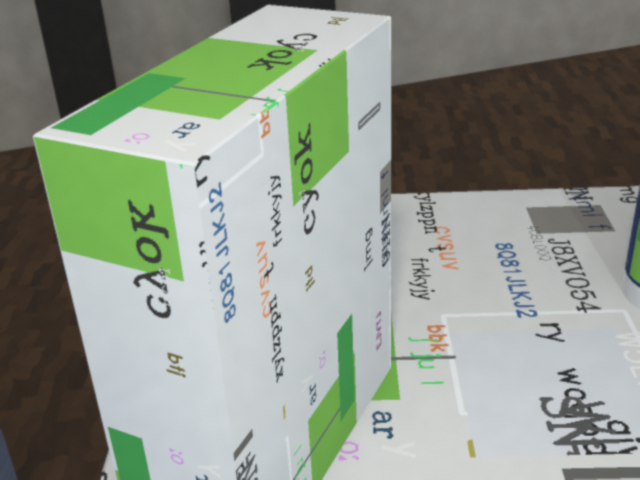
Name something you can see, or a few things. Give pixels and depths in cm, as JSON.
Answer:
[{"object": "box", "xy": [234, 246], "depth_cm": 28.3}]

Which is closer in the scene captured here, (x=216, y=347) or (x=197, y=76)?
(x=216, y=347)

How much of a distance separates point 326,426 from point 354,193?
115 mm

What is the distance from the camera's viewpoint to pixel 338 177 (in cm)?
35.5

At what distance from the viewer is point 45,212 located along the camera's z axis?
7.045ft

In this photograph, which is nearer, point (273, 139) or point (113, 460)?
point (273, 139)

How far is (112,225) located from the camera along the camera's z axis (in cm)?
28.0

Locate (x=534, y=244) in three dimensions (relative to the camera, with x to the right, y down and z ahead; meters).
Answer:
(0.153, 0.003, 0.590)

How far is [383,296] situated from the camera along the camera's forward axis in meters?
0.442

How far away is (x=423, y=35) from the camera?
2760mm

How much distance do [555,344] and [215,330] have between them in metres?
0.276

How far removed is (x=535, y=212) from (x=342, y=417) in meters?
0.282

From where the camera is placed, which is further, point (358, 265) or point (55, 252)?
point (55, 252)

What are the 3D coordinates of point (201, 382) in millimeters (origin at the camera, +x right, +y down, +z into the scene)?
(-43, 52, 301)

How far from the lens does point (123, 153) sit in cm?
26.1

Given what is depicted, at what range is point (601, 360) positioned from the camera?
0.479 meters

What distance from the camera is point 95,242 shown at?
28.8 centimetres
